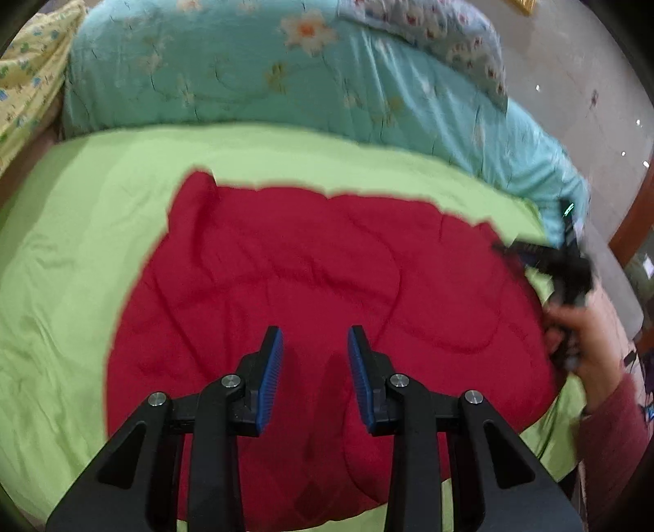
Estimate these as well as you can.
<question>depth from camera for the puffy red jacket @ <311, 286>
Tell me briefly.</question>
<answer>18.0 cm from the camera.</answer>
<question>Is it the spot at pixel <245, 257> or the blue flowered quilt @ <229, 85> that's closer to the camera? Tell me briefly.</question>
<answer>Should be the spot at pixel <245, 257>.</answer>
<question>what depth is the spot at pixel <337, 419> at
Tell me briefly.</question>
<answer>Maybe 12.7 cm.</answer>
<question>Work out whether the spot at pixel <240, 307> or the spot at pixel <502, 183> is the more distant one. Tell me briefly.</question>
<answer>Probably the spot at pixel <502, 183>.</answer>
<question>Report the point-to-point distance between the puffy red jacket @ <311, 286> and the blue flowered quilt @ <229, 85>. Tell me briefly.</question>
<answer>Straight line: 44.1 cm.</answer>
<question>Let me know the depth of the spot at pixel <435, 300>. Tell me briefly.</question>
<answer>Depth: 19.7 cm.</answer>
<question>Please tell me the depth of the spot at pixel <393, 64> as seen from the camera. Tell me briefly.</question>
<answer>It's 39.1 cm away.</answer>
